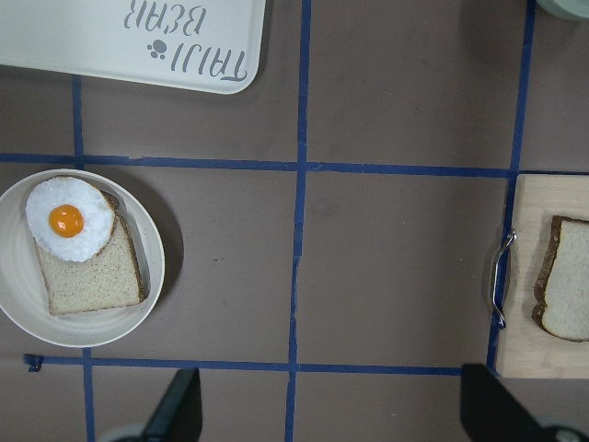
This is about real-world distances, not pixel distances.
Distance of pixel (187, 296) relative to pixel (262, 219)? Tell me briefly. About 5.0 inches.
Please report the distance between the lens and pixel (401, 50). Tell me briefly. 17.9 inches, roughly.
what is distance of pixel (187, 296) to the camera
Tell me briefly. Its depth is about 19.6 inches.
